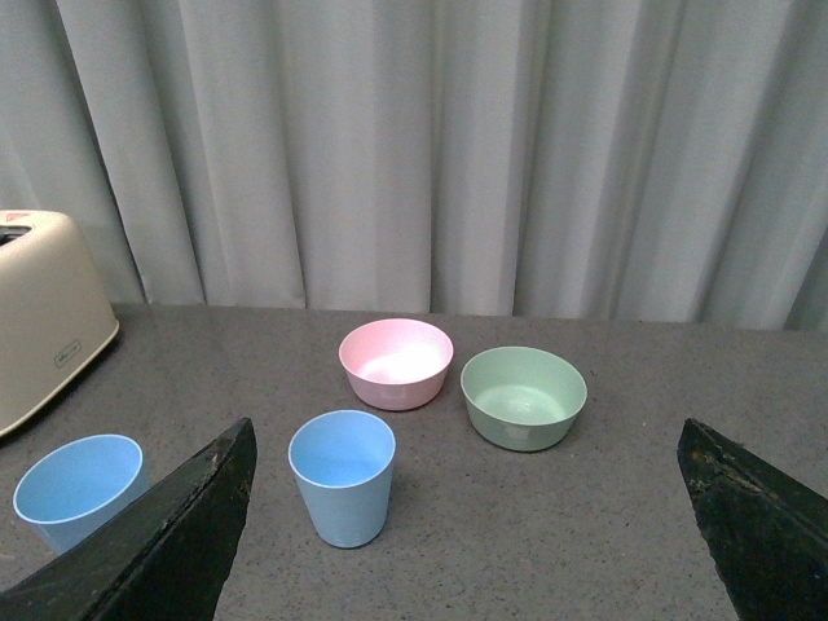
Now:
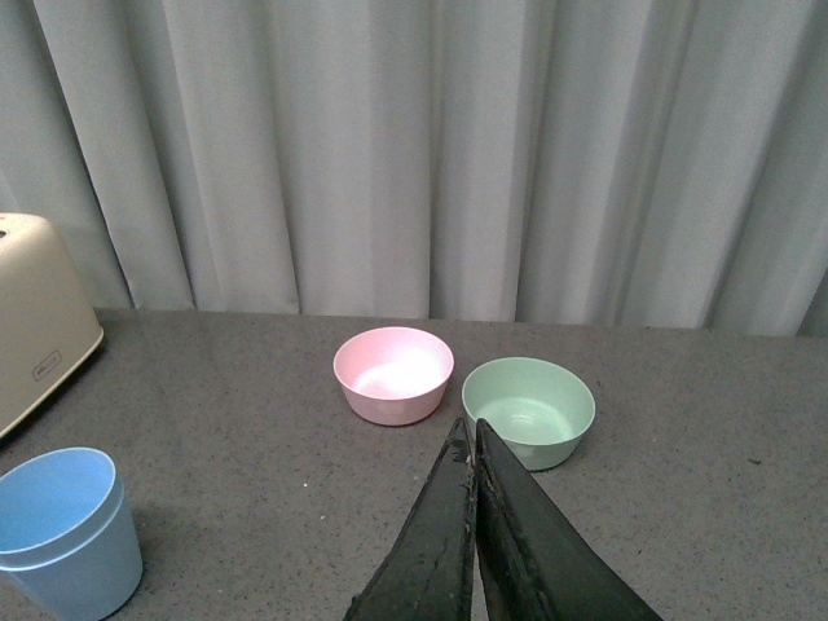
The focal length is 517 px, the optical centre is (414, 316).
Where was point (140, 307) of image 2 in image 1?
[153, 302]
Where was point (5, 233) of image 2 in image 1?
[31, 228]
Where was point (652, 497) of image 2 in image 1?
[640, 475]
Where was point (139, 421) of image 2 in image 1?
[154, 406]
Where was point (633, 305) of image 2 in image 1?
[626, 301]
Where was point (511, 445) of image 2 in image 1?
[507, 426]
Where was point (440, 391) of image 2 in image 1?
[440, 378]
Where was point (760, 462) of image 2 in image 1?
[743, 444]
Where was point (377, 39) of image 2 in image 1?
[380, 46]
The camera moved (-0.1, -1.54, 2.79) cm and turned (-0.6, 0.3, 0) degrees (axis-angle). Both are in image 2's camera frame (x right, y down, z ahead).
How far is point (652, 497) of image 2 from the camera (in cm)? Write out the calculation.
In image 1: (640, 475)
Lens distortion: small
Without the rotation = (640, 475) rotated by (0.6, -0.3, 0) degrees = (636, 469)
Disparity in y = 469 − 497 = -28 px
Pixels from centre = 469 − 316 = 153 px
Depth = (focal length × move down − pixels from centre × move ahead) ÷ disparity = (517 × (-1.54) − 153 × 2.79) ÷ (-28) = (-796.18 − 426.87) ÷ (-28) = -1223.05 ÷ (-28) = 43.7 cm
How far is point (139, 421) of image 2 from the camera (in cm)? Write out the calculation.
In image 1: (154, 406)
Lens distortion: small
Without the rotation = (154, 406) rotated by (0.6, -0.3, 0) degrees = (151, 401)
Disparity in y = 401 − 421 = -20 px
Pixels from centre = 401 − 316 = 85 px
Depth = (focal length × move down − pixels from centre × move ahead) ÷ disparity = (517 × (-1.54) − 85 × 2.79) ÷ (-20) = (-796.18 − 237.15) ÷ (-20) = -1033.33 ÷ (-20) = 51.7 cm
